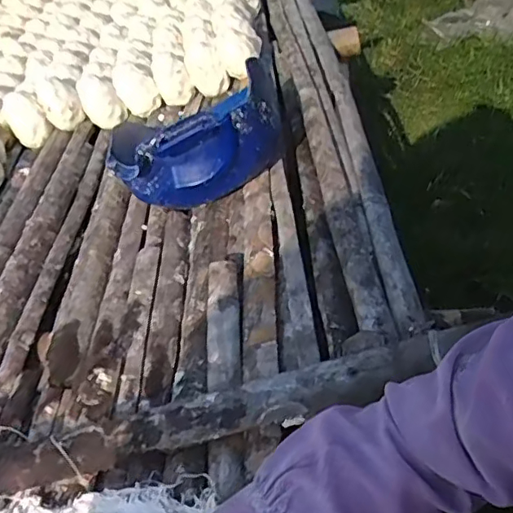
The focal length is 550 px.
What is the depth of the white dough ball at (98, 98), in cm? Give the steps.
Edges: (82, 74), (114, 127)
Physical span ≈ 13.6 cm
Apparent span = √((114 - 82)² + (127 - 74)²) = 62 px
Depth = focal length · physical span / apparent span = 550 · 13.6 / 62 = 120.6 cm
